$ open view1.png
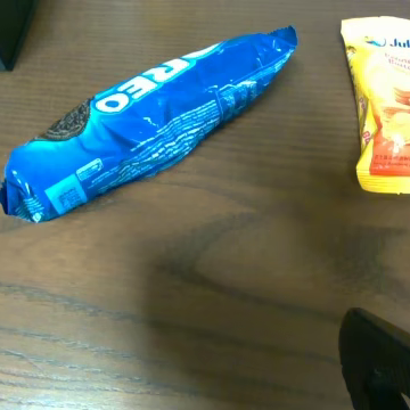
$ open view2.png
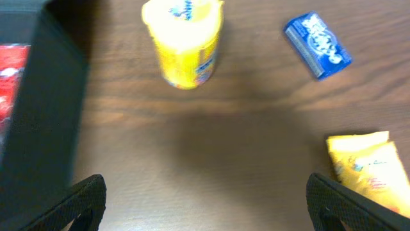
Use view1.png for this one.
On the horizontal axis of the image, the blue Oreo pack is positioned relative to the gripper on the left.
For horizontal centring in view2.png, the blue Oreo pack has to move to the left.
